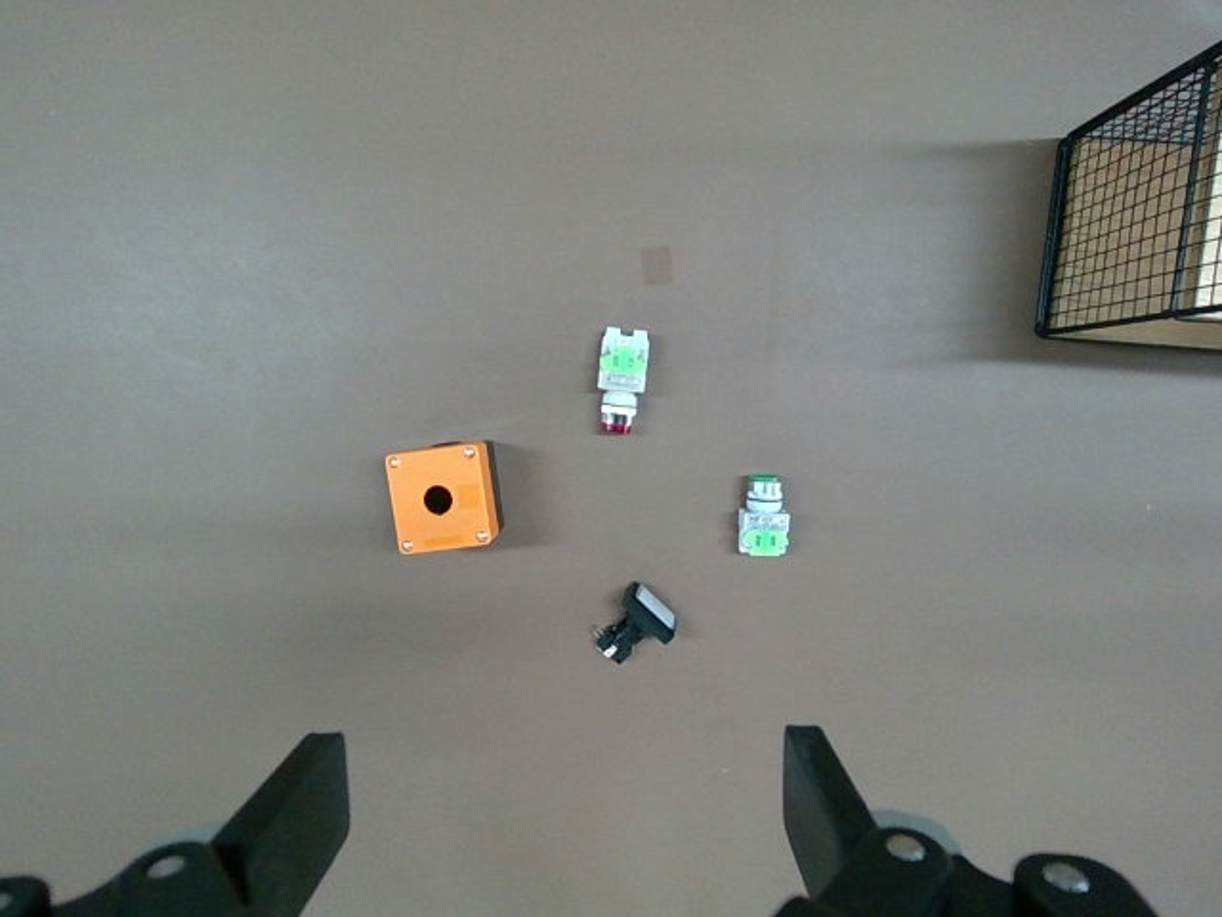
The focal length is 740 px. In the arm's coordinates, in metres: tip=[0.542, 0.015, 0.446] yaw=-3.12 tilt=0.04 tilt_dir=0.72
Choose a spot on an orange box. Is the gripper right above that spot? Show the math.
Orange box: at (443, 486)
Spot straight below the gripper: (620, 481)
Offset right in the picture ≈ -0.130 m
Offset up in the picture ≈ 0.008 m
Picture right, in the arm's axes = (cos(yaw), sin(yaw)) = (cos(-3.12), sin(-3.12)) = (-1.000, -0.022)
Picture up, in the arm's axes = (-sin(yaw), cos(yaw)) = (0.022, -1.000)
Move = offset right × picture right + offset up × picture up = -0.130 × (-1.000, -0.022) + 0.008 × (0.022, -1.000) = (0.130, -0.005) m
Target = tip + move = (0.542, 0.015) + (0.130, -0.005) = (0.672, 0.010) m
Length of the move = √(0.130² + (-0.005)²) = 0.130 m
Lined up (within 0.02 m)? 0.130 ≥ 0.02, so no
